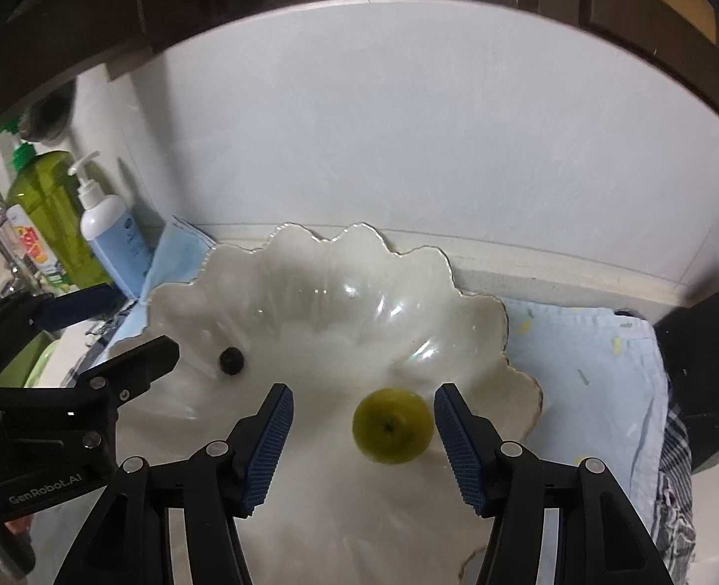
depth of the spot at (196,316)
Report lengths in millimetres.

229 millimetres

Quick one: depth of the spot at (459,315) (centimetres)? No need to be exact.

20 centimetres

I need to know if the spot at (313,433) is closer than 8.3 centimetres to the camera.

No

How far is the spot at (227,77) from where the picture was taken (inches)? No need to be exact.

7 inches

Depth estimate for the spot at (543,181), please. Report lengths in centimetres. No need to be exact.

19 centimetres

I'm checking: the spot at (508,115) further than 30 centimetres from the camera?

No

